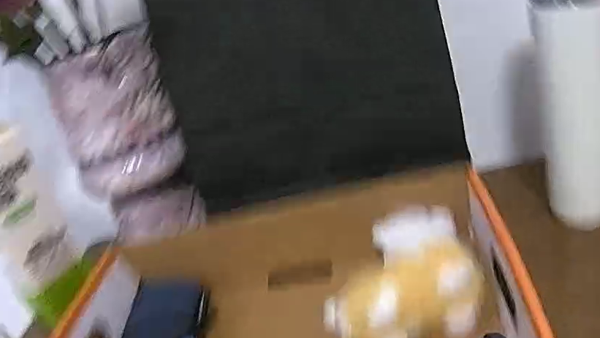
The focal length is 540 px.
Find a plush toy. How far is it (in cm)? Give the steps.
Location: (409, 292)
Edges: (323, 322), (474, 256)
Size in the image = √((474 - 323)² + (322 - 256)²) = 165 px
True size ≈ 11.0 cm
Distance from the camera = focal length · true size / size in the image = 540 · 11.0 / 165 = 36.0 cm
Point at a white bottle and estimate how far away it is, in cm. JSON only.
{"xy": [573, 94], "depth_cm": 37.9}
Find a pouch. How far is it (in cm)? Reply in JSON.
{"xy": [161, 317], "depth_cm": 40.8}
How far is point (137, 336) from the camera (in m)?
0.391
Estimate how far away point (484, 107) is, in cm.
54.3
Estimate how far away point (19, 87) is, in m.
0.589
